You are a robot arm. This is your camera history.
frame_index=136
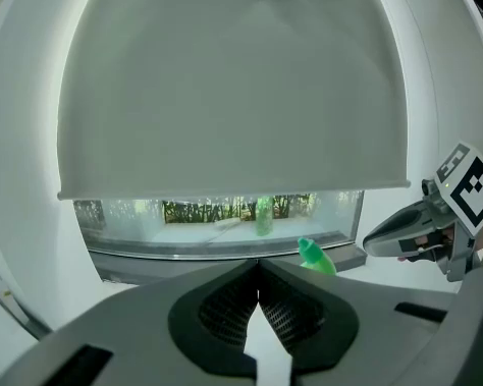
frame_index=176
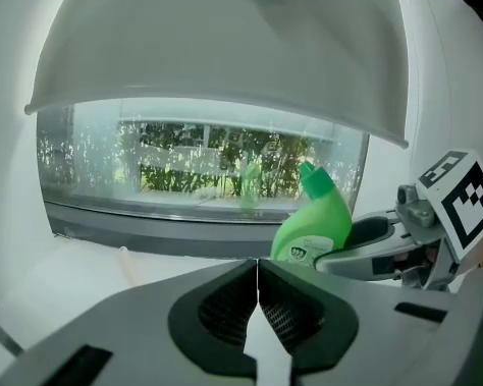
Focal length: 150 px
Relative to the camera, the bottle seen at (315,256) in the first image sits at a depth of 21.3 centimetres.
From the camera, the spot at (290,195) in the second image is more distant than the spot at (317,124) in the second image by 8.7 centimetres.
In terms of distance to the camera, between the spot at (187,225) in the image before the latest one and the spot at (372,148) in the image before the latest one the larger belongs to the spot at (187,225) in the image before the latest one.
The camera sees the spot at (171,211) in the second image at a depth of 44.1 centimetres.
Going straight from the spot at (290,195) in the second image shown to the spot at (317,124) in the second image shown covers 26.4 centimetres.
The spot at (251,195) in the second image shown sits 52.5 centimetres from the camera.
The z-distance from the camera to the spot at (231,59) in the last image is 15.5 centimetres.
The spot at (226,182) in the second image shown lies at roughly 51.0 centimetres from the camera.
